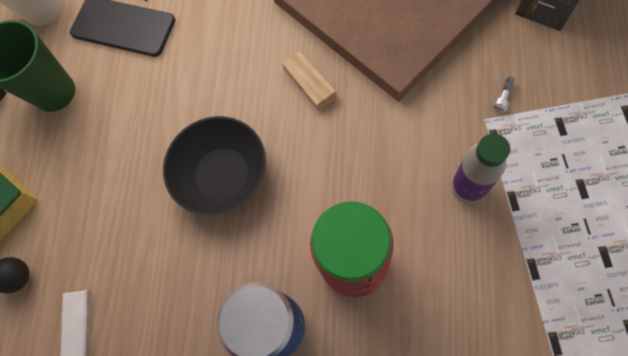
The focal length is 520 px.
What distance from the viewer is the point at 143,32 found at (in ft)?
2.384

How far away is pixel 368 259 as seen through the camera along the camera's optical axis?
1.541 feet

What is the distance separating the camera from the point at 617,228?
23.31 inches

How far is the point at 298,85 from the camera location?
680 millimetres

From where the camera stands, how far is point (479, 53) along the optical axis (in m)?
0.677

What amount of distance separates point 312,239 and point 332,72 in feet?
0.942

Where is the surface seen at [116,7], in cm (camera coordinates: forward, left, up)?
(74.4, 28.2, 24.3)

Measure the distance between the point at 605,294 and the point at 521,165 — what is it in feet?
0.554

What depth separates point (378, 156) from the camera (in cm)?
64.6

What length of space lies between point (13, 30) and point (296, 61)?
352mm

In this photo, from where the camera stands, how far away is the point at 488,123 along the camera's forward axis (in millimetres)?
646

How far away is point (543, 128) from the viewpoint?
637 mm

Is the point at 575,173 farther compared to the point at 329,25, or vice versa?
the point at 329,25

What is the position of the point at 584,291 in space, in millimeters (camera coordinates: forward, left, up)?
(574, -299, -126)

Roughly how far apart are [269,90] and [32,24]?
37.3 centimetres

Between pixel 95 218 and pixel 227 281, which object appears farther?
pixel 95 218

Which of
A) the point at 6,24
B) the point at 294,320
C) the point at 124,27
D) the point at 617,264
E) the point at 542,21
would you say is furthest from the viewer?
the point at 124,27
